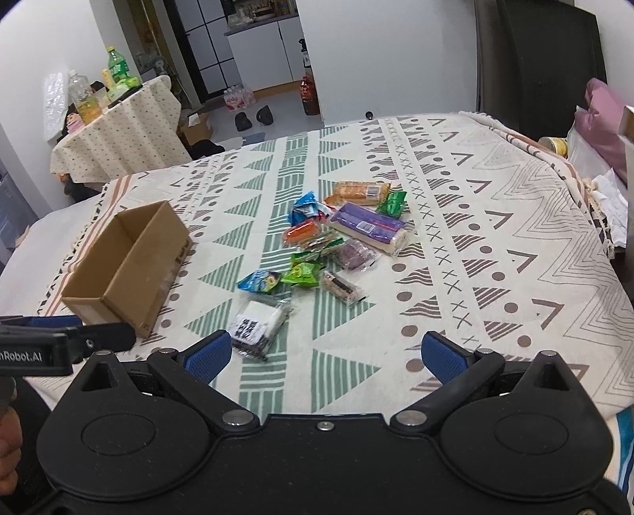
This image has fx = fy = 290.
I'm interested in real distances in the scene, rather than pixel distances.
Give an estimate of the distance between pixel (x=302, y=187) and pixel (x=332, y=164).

8.1 centimeters

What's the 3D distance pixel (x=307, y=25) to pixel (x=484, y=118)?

109.7 centimeters

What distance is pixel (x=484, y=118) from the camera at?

55.0 centimeters

